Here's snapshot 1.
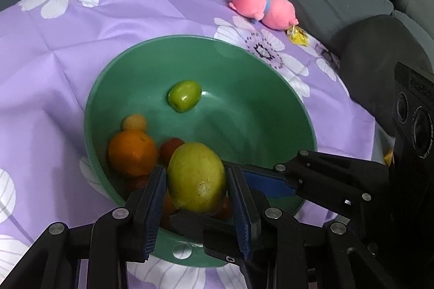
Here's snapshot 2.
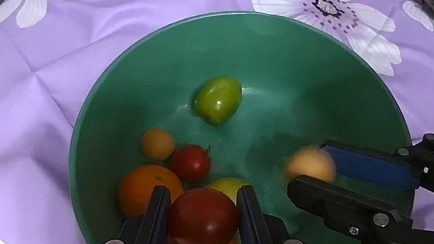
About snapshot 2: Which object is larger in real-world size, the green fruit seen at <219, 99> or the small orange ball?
The green fruit
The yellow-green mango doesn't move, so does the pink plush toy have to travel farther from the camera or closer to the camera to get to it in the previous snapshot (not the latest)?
Closer
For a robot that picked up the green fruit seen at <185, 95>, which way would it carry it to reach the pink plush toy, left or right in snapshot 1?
Right
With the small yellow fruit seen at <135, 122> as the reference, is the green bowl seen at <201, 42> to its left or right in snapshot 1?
Right
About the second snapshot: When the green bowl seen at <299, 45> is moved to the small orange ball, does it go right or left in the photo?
Left
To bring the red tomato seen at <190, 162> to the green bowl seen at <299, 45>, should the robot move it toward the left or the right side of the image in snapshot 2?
Right
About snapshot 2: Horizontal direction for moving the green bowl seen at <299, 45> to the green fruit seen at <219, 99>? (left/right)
Left
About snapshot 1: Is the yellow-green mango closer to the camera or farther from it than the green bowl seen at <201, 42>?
Closer
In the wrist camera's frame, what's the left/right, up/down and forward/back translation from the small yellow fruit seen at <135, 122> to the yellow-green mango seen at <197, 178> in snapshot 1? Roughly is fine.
6 cm right, 2 cm down, 10 cm back
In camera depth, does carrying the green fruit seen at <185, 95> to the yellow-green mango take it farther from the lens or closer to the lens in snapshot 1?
Closer
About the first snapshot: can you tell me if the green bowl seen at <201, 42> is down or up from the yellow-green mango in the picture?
Up
